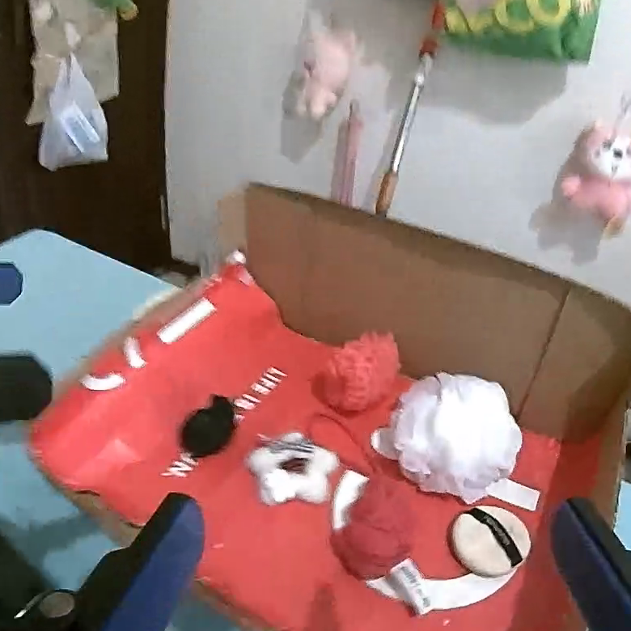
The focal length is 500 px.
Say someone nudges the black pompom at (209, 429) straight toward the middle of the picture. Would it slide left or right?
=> right
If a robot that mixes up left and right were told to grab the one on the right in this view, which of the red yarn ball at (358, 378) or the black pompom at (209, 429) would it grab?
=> the black pompom
